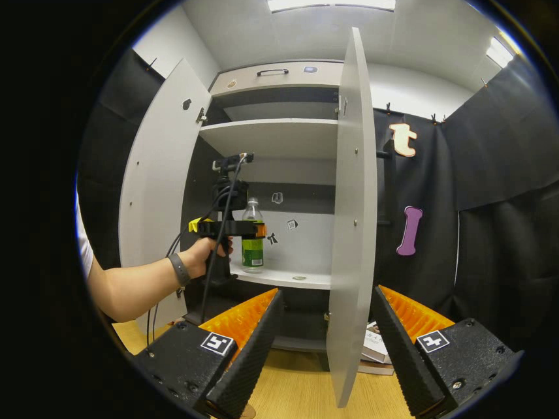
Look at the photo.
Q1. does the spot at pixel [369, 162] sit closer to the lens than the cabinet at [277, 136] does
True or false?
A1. true

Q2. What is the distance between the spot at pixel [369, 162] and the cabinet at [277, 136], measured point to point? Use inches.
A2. 19.2 inches

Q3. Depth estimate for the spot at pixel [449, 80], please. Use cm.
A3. 139.7 centimetres

